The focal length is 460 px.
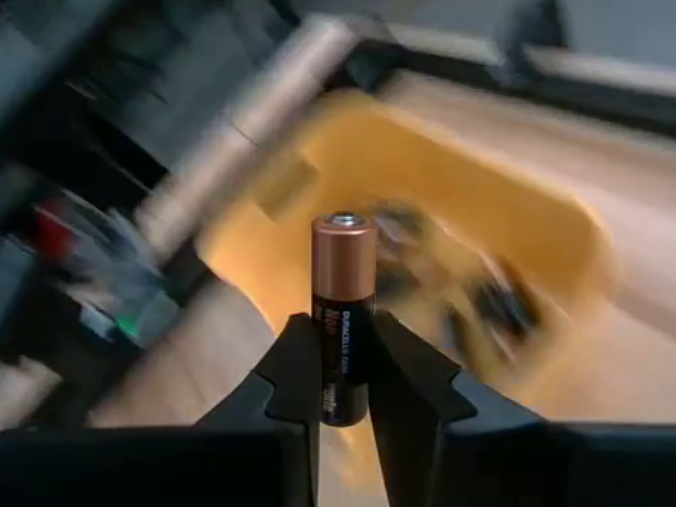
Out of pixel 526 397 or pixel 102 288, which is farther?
pixel 102 288

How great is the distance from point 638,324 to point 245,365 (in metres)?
0.240

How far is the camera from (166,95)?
287.8 cm

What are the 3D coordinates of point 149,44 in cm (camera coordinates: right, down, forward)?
(-125.6, -139.8, 296.7)

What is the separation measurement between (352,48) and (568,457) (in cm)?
45.9

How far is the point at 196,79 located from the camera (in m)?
2.748

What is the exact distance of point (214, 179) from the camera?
1.556ft

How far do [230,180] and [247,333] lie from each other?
168 mm

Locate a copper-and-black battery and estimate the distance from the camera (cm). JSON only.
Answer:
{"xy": [342, 297], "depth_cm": 9.4}

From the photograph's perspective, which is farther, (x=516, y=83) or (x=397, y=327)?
(x=516, y=83)

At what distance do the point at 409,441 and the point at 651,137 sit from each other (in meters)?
0.272

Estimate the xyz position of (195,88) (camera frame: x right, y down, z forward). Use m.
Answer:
(-0.861, -0.996, 2.697)

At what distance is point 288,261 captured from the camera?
0.331 m

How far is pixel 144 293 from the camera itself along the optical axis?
0.401m

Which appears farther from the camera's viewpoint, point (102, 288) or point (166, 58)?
point (166, 58)

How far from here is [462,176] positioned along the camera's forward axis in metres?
0.261

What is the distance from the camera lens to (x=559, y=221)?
8.05 inches

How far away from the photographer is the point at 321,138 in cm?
30.7
